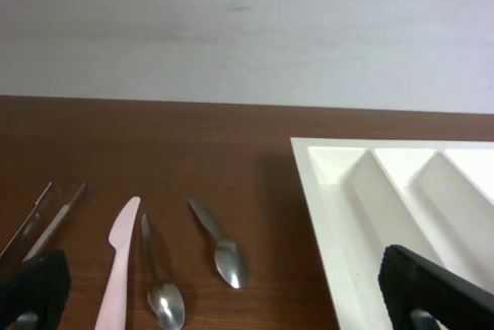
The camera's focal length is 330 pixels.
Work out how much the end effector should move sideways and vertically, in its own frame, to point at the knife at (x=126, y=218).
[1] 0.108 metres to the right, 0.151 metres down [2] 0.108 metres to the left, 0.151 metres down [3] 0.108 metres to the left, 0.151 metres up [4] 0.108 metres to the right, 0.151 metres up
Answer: 2
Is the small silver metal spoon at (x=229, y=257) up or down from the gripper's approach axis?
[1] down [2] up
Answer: 1
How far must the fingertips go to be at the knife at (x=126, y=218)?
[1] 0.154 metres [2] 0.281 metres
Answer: 2
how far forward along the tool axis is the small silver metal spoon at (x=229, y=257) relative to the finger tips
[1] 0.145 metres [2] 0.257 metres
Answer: 1
